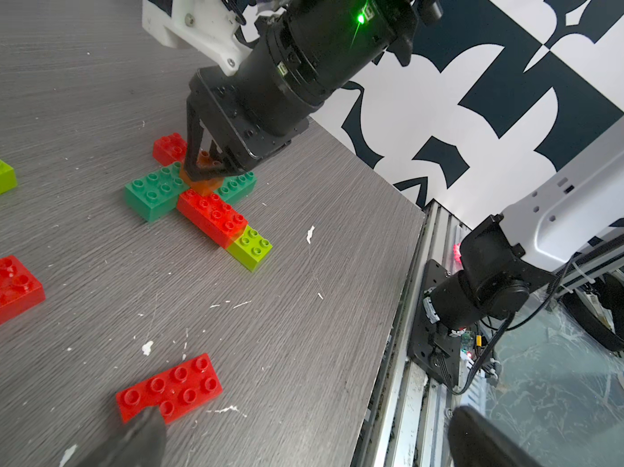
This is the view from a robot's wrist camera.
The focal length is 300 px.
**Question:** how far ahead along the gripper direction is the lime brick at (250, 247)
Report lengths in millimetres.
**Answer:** 229 mm more.

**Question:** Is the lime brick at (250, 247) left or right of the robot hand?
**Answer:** Left, as far as I can tell.

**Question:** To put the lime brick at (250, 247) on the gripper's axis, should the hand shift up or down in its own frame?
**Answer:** You'd move down.

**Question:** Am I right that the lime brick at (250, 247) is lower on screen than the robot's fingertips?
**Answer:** No.

